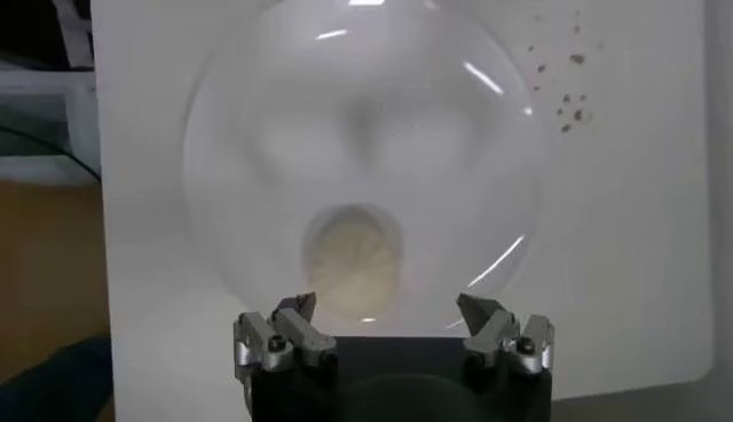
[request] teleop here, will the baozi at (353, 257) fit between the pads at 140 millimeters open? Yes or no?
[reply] Yes.
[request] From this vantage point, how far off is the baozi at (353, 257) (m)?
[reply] 0.337
